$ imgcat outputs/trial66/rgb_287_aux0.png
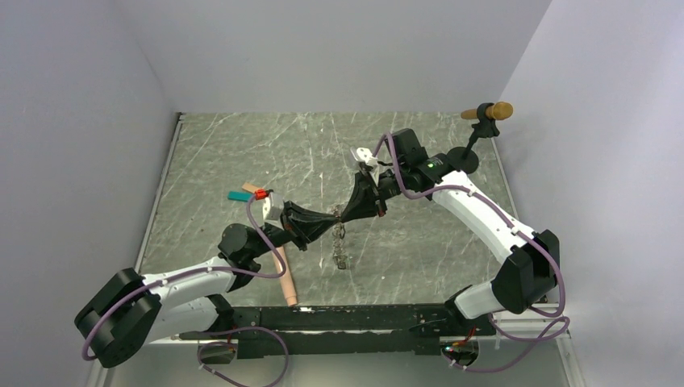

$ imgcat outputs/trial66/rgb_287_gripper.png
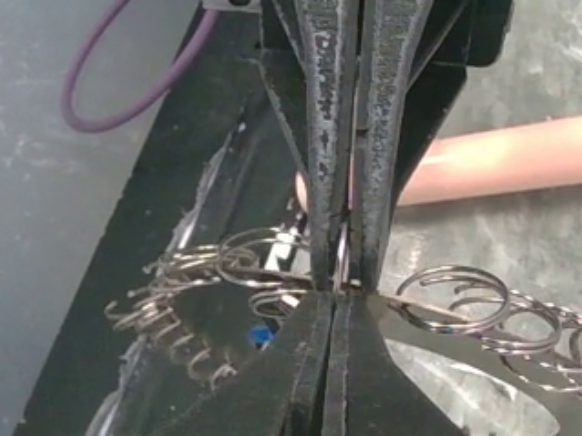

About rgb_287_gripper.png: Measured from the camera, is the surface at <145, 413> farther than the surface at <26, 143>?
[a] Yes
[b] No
b
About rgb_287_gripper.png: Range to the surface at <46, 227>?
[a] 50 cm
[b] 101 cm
a
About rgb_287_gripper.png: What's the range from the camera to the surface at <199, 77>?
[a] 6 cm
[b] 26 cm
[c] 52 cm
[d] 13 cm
c
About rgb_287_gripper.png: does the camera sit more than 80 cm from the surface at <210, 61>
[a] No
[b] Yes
a
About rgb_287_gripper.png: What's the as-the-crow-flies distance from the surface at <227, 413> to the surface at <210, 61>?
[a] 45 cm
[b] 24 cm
a
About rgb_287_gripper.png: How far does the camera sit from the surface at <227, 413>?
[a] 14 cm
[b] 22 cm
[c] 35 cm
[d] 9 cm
d
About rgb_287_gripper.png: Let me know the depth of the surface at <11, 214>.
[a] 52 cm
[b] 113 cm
a
